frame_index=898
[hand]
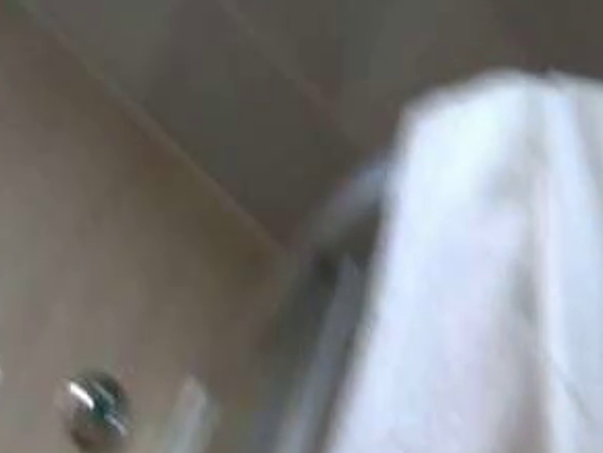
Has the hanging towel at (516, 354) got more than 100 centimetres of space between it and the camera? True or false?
false
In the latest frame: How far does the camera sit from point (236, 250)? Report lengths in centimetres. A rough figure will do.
139 centimetres
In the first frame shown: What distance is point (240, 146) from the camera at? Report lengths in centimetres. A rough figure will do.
134 centimetres
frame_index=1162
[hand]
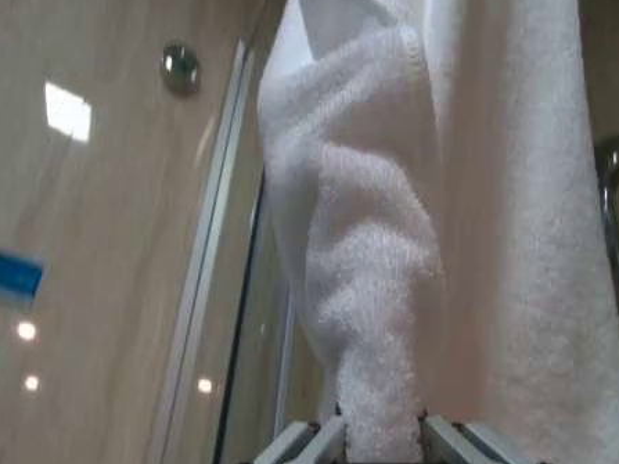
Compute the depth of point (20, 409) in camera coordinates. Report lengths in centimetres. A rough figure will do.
76 centimetres
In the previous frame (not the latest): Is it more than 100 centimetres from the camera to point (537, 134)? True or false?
false
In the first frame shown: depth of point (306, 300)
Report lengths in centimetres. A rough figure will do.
85 centimetres
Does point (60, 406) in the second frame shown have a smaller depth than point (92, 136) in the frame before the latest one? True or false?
true
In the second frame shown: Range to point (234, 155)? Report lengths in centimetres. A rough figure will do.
106 centimetres
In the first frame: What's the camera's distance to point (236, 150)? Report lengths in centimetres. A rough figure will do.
135 centimetres
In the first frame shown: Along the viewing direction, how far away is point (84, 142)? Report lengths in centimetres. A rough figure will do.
132 centimetres
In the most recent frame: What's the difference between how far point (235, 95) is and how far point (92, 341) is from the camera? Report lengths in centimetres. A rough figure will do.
29 centimetres
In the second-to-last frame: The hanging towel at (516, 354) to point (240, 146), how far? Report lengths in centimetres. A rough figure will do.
95 centimetres
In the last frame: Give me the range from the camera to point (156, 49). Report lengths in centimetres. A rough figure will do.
111 centimetres
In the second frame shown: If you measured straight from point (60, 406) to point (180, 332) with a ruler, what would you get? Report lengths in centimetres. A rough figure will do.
21 centimetres
